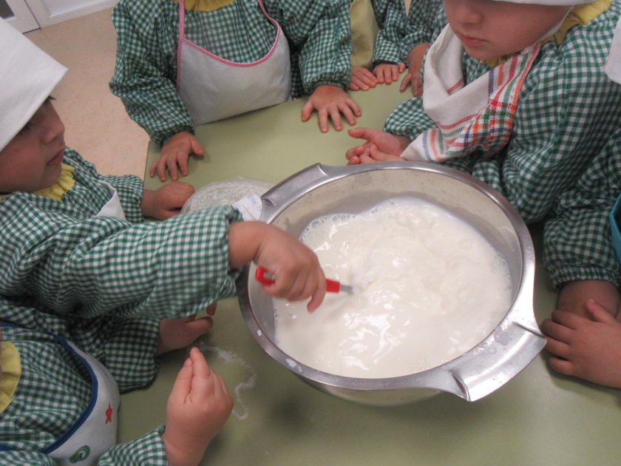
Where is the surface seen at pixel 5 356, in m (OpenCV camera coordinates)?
(-0.37, 0.15, 0.61)

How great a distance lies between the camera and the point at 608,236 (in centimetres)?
73

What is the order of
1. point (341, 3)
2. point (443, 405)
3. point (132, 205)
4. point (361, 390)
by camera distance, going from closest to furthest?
1. point (361, 390)
2. point (443, 405)
3. point (132, 205)
4. point (341, 3)

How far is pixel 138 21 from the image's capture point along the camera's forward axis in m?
1.01

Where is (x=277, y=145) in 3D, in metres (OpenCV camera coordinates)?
(-0.07, -0.18, 1.03)

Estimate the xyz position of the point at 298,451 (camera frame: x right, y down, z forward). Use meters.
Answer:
(-0.02, 0.26, 0.63)

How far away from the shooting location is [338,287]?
73cm

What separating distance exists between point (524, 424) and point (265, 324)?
345 mm

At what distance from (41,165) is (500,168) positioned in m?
0.69

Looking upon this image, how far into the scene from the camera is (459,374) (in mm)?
529

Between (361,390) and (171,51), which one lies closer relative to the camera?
(361,390)

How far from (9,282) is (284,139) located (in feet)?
1.88

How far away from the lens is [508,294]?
2.31 feet

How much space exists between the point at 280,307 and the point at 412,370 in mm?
213

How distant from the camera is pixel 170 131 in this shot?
1082mm

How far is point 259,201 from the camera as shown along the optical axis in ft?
2.70

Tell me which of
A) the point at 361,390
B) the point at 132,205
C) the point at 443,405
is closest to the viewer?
the point at 361,390

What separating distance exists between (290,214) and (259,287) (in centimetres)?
13

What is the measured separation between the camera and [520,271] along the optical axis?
24.4 inches

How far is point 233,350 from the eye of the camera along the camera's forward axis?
29.0 inches

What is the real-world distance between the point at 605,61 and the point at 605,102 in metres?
0.05

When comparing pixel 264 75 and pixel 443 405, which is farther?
pixel 264 75

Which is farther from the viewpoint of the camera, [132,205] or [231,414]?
[132,205]
